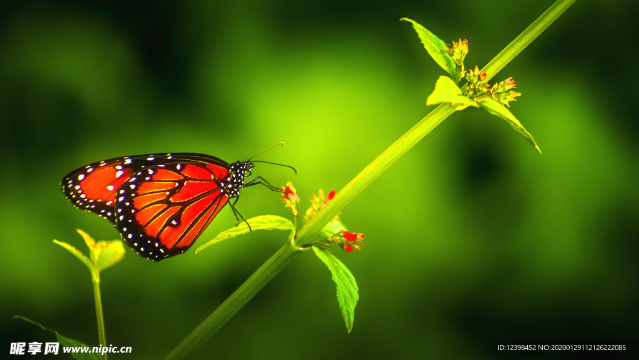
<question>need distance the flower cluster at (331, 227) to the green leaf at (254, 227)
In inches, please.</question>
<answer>0.7 inches</answer>
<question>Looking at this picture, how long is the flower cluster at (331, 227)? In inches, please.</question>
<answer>0.9 inches</answer>
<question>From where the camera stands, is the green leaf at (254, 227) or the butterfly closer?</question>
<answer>the green leaf</answer>
